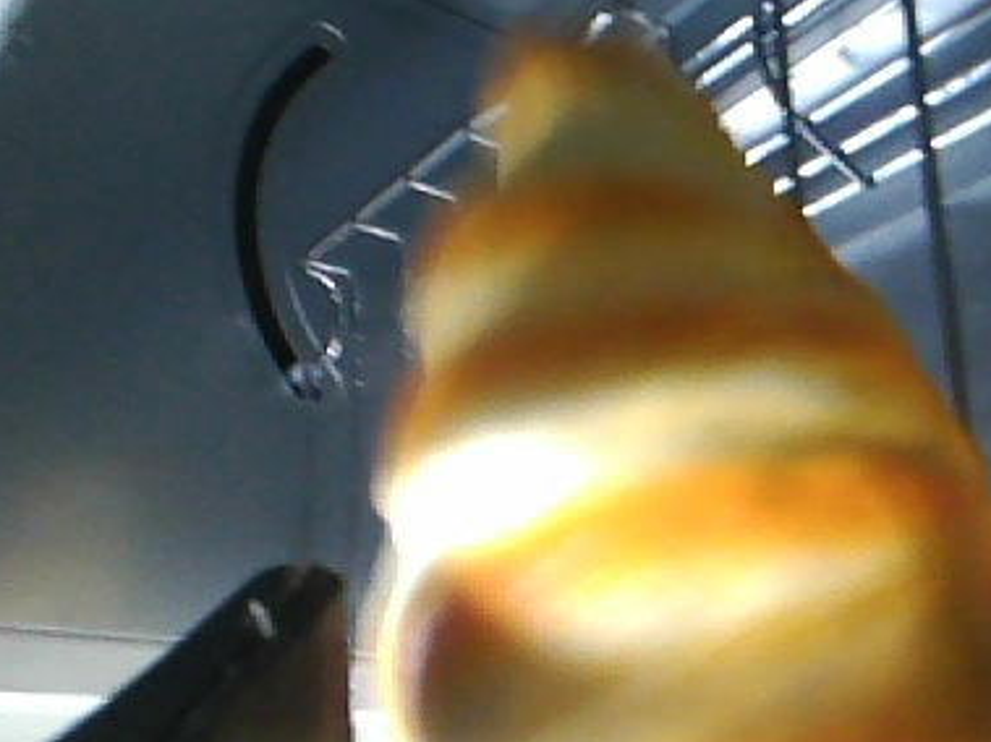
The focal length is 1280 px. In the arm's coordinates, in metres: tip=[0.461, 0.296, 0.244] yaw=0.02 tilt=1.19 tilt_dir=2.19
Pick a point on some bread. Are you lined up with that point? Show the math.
Bread: pixel (699, 636)
Going straight down, the gripper lands at: (686, 652)
Gap right in the picture ≈ 0.003 m
Gap up in the picture ≈ 0.000 m
Picture right, in the arm's axes = (cos(yaw), sin(yaw)) = (cos(0.02), sin(0.02)) = (1.000, 0.020)
Picture up, in the arm's axes = (-sin(yaw), cos(yaw)) = (-0.020, 1.000)
Move = gap right · picture right + gap up · picture up = 0.003 · (1.000, 0.020) + 0.000 · (-0.020, 1.000) = (0.003, 0.000) m
New position = tip + move = (0.461, 0.296) + (0.003, 0.000) = (0.464, 0.296) m
Distance to move = √(0.003² + 0.000²) = 0.003 m
Lined up (within 0.02 m)? 0.003 < 0.02, so yes
